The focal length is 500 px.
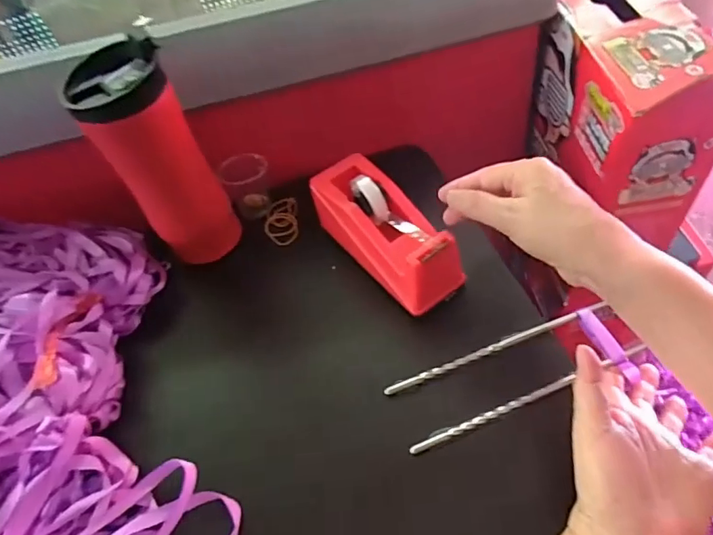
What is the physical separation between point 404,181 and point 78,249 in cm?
33.6

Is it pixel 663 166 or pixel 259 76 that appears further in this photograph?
pixel 259 76

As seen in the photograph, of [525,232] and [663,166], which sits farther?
[663,166]

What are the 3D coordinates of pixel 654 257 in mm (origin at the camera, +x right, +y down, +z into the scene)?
(174, -6, 276)

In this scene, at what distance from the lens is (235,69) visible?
0.722 metres

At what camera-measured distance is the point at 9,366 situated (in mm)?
421

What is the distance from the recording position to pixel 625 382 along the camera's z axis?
360mm

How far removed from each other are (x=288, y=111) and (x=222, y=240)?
0.490ft

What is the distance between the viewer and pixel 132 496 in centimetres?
37.0

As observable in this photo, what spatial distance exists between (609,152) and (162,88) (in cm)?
38.0

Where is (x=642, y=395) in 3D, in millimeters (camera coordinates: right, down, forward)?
(217, 98, 361)

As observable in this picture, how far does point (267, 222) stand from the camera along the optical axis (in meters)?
0.532

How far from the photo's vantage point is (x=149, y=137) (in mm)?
407

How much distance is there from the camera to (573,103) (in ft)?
1.628

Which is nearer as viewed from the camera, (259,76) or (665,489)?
(665,489)

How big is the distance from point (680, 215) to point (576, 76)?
0.182 meters

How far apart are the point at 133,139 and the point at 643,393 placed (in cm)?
43.9

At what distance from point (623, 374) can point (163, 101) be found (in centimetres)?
41.3

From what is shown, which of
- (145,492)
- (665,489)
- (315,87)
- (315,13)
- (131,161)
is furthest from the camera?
(315,13)

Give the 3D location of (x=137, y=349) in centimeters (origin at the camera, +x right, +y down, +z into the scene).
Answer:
(-20.6, 7.7, 49.4)

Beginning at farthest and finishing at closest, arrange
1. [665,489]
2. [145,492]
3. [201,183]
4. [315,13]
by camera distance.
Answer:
[315,13] > [201,183] > [145,492] > [665,489]

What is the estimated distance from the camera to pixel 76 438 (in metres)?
0.369

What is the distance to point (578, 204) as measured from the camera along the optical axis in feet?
0.977
